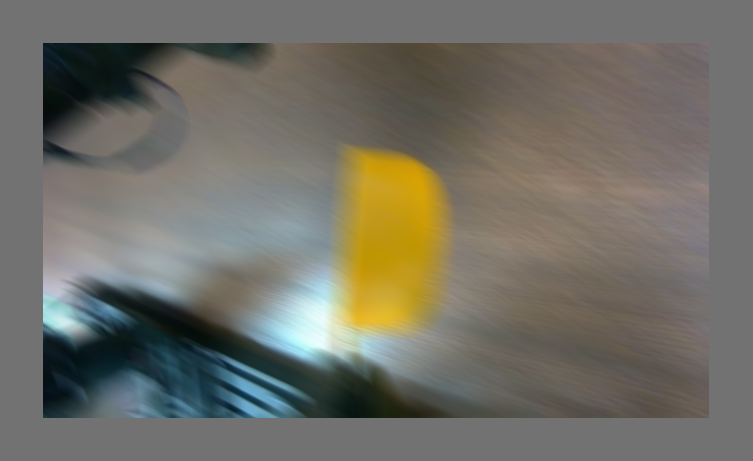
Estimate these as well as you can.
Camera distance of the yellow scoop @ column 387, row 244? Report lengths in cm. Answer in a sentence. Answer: The camera is 10.0 cm from the yellow scoop @ column 387, row 244.
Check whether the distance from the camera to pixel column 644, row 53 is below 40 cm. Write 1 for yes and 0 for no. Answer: 1
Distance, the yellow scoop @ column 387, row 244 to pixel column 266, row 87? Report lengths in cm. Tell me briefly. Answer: About 22.5 cm, straight-line.
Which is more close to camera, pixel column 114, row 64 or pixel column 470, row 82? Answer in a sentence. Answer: It looks like pixel column 114, row 64 is nearer.
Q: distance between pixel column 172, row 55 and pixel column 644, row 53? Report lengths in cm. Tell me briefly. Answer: Roughly 34.7 cm in a straight line.
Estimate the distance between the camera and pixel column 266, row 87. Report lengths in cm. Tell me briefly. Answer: Approximately 28.1 cm.
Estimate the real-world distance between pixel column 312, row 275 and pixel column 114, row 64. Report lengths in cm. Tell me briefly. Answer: Straight line: 17.8 cm.
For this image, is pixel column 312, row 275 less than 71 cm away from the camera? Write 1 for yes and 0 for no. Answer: 1
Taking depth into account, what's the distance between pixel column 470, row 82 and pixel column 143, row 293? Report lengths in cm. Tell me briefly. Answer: About 44.1 cm, straight-line.
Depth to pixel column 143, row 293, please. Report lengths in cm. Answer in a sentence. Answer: It's roughly 45.9 cm from the lens.
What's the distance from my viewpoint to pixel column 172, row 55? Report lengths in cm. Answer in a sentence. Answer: I'd estimate 34.0 cm.
